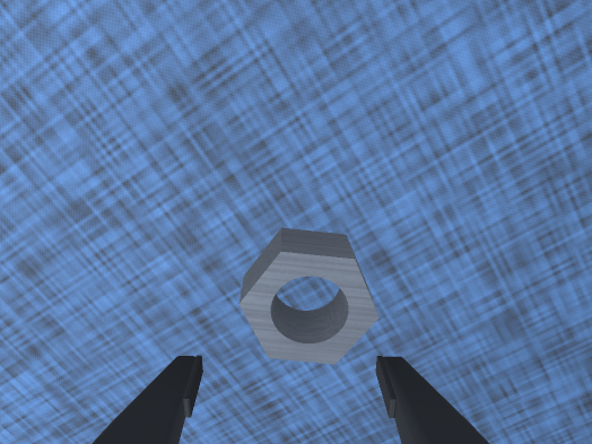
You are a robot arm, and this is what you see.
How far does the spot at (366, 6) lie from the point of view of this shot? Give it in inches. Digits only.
5.1
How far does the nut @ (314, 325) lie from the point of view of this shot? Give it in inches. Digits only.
6.0
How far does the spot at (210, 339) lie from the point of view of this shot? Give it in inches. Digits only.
6.5
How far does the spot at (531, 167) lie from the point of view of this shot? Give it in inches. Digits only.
5.8
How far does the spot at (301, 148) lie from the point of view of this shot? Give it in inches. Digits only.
5.6
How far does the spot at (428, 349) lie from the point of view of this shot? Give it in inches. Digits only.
6.7
